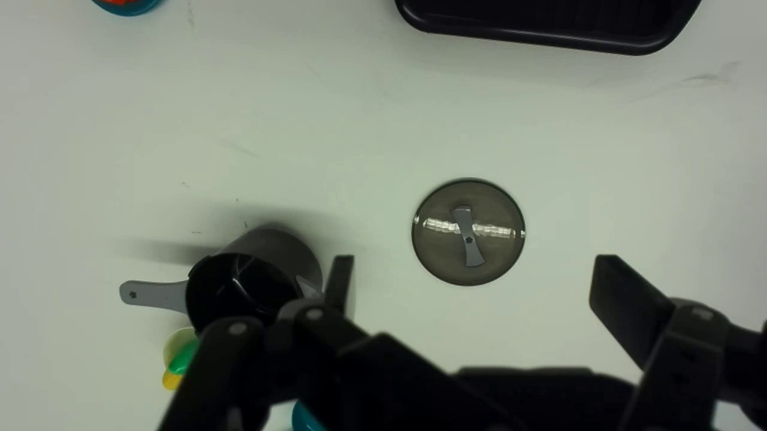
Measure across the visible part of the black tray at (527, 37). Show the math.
Physical size ≈ 21.8 cm
Edge pixels: (414, 27), (684, 27)
Apparent size = 684 − 414 = 270 px
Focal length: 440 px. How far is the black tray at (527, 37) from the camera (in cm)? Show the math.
Distance from the camera = focal length × physical size ÷ apparent size = 440 × 21.8 ÷ 270 = 35.5 cm
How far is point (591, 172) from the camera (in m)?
0.42
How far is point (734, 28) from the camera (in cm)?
37.4
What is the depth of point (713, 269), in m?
0.43
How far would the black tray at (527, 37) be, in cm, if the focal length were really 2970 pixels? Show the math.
Distance from the camera = focal length × physical size ÷ apparent size = 2970 × 21.8 ÷ 270 = 239.8 cm
